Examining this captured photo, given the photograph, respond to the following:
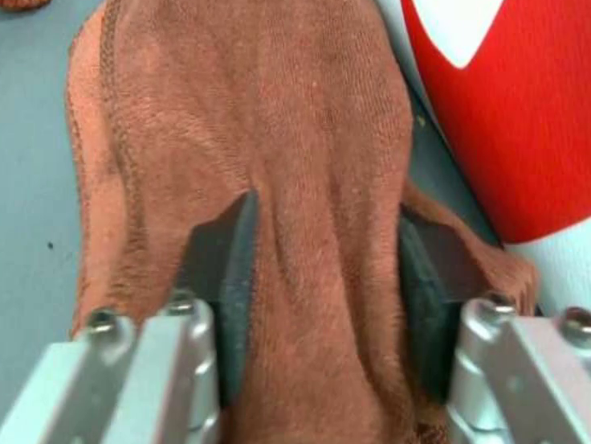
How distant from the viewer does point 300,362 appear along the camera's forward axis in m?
0.102

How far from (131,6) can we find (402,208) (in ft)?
0.393

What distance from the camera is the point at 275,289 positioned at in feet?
0.361

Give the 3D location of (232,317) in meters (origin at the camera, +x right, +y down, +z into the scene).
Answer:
(-0.014, 0.015, 0.085)

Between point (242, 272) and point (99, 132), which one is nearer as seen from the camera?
point (242, 272)

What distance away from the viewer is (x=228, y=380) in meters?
0.087

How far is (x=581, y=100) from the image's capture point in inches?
3.80

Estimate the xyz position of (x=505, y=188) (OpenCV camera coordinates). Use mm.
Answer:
(66, -8, 125)

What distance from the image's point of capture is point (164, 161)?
0.406 feet

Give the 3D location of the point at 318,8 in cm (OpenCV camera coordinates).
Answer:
(0.9, -6.1, 14.9)

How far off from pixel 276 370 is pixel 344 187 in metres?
0.046

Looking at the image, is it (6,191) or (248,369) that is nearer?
(248,369)

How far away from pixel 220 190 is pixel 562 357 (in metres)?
0.092

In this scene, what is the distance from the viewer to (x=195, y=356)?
0.254 ft

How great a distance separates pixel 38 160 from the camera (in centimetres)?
15.3

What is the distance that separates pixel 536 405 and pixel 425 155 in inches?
4.15

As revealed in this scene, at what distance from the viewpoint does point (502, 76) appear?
116 mm

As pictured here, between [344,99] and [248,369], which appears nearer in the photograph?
[248,369]

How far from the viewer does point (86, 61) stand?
0.501ft

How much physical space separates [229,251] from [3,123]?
132 millimetres

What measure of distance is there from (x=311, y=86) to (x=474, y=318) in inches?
3.20
